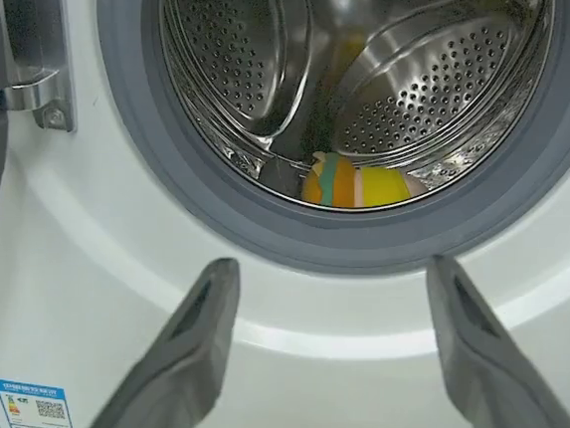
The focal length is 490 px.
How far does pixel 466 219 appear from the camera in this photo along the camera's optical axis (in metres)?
0.375

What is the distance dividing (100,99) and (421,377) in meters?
0.350

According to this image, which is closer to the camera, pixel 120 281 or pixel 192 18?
pixel 120 281

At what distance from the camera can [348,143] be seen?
2.465 ft

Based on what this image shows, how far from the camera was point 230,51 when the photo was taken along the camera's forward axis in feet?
2.341

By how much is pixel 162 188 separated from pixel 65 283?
0.118 metres

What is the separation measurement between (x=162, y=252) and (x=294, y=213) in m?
0.123

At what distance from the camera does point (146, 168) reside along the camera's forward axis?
0.380 metres

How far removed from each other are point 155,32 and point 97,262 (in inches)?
7.12

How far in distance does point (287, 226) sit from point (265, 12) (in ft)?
1.266

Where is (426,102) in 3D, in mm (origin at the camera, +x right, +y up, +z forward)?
(207, 166, 711)

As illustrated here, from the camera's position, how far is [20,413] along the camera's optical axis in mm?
513

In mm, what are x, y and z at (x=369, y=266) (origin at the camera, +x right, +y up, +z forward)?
(70, -44, 402)

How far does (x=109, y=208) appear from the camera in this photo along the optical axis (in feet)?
1.305

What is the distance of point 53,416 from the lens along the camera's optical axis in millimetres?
513

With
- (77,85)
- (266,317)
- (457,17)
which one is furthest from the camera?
(457,17)

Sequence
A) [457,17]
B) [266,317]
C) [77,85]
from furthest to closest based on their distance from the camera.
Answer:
1. [457,17]
2. [266,317]
3. [77,85]

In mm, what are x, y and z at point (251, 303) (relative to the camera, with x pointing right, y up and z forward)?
(-31, -79, 433)

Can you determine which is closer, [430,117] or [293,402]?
[293,402]

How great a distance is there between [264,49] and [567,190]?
0.482 m

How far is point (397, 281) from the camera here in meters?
0.406

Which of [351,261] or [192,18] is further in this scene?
[192,18]

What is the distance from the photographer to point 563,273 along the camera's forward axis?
0.376m
